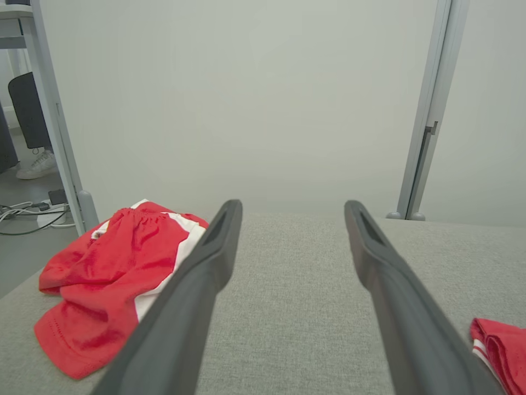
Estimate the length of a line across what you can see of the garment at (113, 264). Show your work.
True size: about 23.3 cm
Edge pixels: (48, 355), (157, 205)
Size in the image = sqrt((157 - 48)^2 + (355 - 205)^2) = 185 px
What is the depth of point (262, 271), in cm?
32.9
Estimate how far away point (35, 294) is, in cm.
29.3
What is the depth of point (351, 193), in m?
0.763
